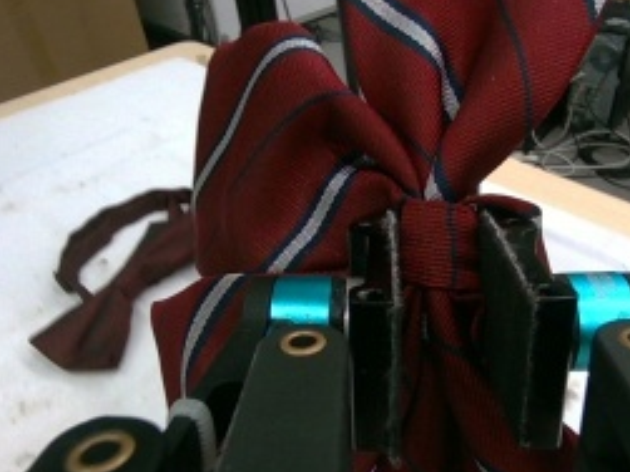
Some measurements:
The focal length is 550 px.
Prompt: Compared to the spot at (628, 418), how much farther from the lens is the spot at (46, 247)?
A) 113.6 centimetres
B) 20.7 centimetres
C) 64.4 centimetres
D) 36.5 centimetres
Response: D

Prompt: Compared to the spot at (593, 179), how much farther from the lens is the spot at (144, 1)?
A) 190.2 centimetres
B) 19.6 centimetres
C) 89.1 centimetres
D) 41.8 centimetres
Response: C

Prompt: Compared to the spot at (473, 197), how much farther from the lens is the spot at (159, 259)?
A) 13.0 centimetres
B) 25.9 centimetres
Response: B

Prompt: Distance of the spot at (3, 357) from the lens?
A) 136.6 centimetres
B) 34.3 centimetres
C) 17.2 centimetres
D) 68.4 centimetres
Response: B

